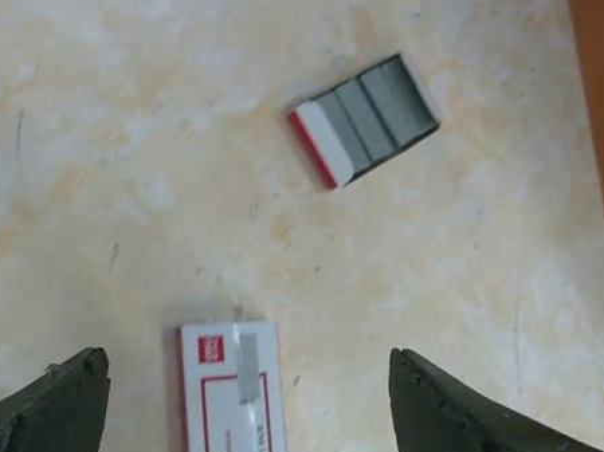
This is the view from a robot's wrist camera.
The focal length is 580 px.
How far to the side of the end effector does the white box at (227, 350) lie?
left: 0.3 inches
Approach-axis distance from fingertips to the white box at (227, 350), please.
A. 1.7 inches
B. 3.1 inches
A
